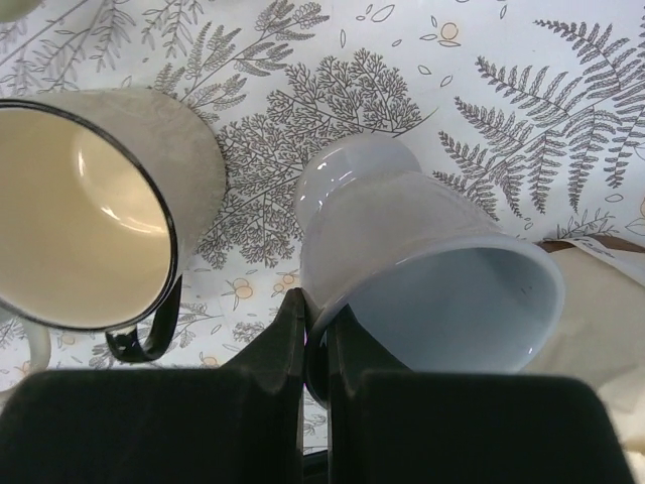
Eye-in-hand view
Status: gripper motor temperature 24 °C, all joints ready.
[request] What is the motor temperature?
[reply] 24 °C
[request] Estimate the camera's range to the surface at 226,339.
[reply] 26.8 centimeters
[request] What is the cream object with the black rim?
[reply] It is a mug with a black handle.
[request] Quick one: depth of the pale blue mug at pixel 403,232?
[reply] 11.5 centimeters
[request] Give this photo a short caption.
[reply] Gripper over mugs on a botanical-print cloth
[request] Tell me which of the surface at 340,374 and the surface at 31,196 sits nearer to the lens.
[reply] the surface at 340,374
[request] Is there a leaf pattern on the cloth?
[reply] Yes, the cloth is printed with fern-like leaves.
